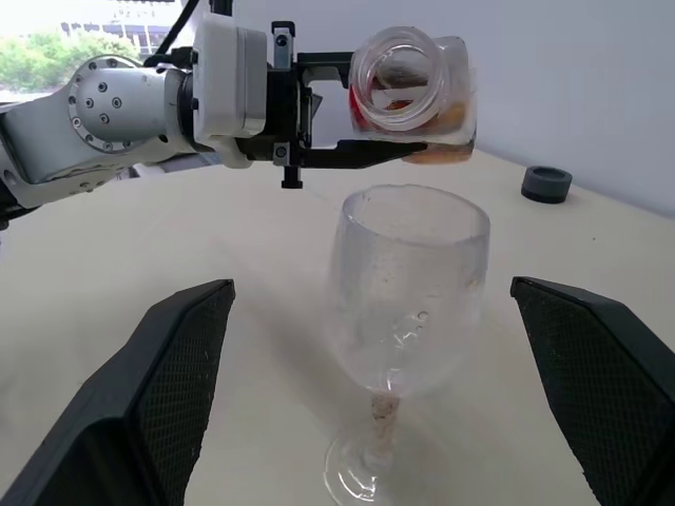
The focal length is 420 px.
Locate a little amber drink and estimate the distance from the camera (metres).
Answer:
(443,153), 0.212 metres

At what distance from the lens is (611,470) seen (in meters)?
0.068

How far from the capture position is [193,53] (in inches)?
6.89

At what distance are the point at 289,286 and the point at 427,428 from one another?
0.191 meters

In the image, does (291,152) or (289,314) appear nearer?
(291,152)

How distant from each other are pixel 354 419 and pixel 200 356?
22.8cm

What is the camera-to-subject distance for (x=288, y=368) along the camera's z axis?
321 mm

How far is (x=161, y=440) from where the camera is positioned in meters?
0.064

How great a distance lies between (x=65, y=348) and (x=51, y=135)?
0.181 metres

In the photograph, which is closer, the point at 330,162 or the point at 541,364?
the point at 541,364

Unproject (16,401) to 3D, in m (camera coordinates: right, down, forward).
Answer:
(-0.226, 0.105, 0.296)

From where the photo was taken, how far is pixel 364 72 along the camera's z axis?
7.39 inches

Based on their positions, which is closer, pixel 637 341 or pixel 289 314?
pixel 637 341

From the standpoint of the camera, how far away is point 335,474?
25.1 cm

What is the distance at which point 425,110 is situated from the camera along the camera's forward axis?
0.180 m

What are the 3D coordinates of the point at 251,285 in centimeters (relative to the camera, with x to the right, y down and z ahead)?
(-7.9, 3.1, 41.2)

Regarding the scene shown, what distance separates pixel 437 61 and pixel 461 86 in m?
0.015

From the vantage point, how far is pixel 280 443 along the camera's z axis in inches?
10.54
